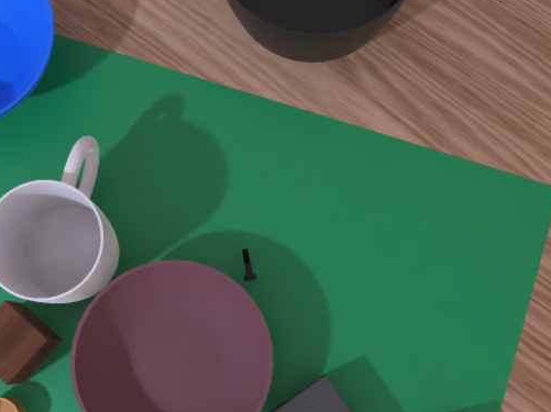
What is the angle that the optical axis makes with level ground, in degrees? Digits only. 80
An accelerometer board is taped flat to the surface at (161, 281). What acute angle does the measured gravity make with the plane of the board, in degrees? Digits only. 38
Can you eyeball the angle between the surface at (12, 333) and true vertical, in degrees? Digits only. 90
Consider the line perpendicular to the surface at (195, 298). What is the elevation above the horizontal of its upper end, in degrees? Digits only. 53
